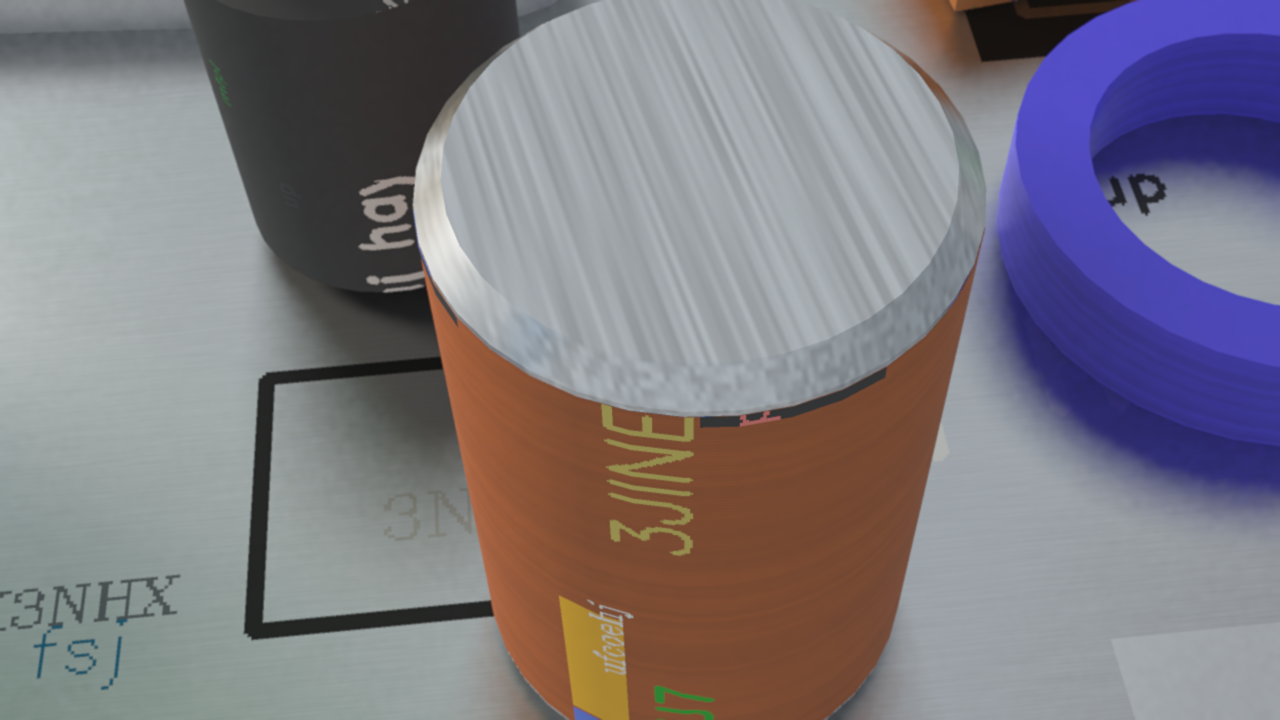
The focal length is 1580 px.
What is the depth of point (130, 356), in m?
0.323
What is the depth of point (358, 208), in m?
0.304
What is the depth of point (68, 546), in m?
0.296
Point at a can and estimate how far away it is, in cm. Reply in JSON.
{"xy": [698, 345], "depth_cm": 18.3}
